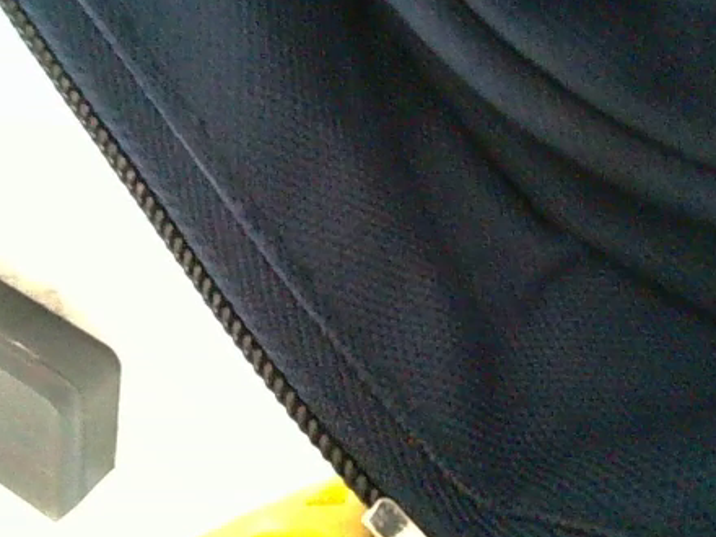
Judging by depth only, is the point at [77, 230] nearer to the viewer than the point at [407, 122]? True or false?
False
Distance of the point at [407, 122] relative to the point at [383, 220] in mm?
27mm
Which one is more distant from the lens: the point at [458, 366] or the point at [228, 464]?
The point at [228, 464]
Camera distance of the point at [383, 220] in mm?
101mm
Give me the depth of the point at [326, 7]. (in mm)
111mm
Estimate the distance from the camera to the point at [4, 25]. (in mm)
169mm
